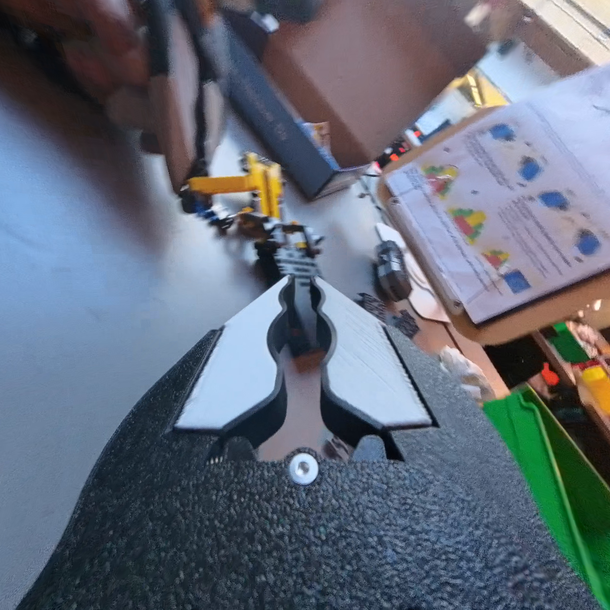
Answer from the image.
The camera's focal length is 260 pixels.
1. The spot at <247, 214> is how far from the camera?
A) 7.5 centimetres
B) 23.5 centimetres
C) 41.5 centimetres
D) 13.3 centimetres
B
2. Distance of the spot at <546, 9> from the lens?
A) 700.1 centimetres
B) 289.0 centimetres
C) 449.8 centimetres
C
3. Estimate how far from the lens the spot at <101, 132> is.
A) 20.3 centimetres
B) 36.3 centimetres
A
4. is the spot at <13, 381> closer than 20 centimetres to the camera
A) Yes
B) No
A
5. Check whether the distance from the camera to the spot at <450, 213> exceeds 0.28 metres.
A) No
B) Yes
B
